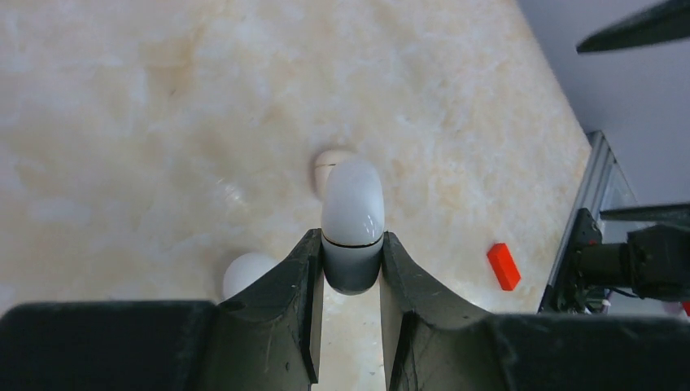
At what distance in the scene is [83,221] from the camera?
0.195 meters

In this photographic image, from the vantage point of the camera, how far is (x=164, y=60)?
0.769 feet

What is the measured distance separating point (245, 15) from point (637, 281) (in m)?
0.529

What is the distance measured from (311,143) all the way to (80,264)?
17.3cm

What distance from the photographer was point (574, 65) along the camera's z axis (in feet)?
2.095

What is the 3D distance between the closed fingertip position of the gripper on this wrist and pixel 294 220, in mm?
129

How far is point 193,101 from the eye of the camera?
0.791ft

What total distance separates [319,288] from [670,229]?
50.5cm

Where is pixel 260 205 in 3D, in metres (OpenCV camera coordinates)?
(-0.066, 0.007, 0.257)

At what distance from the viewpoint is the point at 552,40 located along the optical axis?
2.071 feet

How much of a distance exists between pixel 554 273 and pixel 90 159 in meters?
0.541

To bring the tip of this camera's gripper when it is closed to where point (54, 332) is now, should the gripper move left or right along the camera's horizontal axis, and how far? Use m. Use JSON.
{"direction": "left", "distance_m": 0.028}

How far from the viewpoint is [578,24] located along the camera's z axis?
595mm

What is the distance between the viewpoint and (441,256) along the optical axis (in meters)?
0.361

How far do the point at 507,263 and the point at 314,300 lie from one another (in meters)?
0.366

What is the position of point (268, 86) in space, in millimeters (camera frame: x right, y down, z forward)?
(-65, -86, 277)

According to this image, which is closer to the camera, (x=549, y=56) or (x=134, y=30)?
(x=134, y=30)

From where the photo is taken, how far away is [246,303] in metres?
0.074

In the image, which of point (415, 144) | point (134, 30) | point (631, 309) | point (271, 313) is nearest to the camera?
point (271, 313)

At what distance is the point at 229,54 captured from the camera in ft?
0.861

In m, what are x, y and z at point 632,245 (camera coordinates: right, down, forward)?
(0.363, 0.064, 0.448)

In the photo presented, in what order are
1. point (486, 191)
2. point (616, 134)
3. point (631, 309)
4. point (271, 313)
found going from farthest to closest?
1. point (616, 134)
2. point (631, 309)
3. point (486, 191)
4. point (271, 313)

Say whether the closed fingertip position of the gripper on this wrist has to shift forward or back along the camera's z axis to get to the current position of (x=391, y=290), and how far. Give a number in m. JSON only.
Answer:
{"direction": "back", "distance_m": 0.060}

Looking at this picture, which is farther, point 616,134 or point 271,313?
point 616,134

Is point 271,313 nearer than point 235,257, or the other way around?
point 271,313

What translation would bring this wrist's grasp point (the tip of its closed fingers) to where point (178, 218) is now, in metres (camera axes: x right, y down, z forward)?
(-0.110, -0.004, 0.075)

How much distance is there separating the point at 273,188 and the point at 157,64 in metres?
0.113
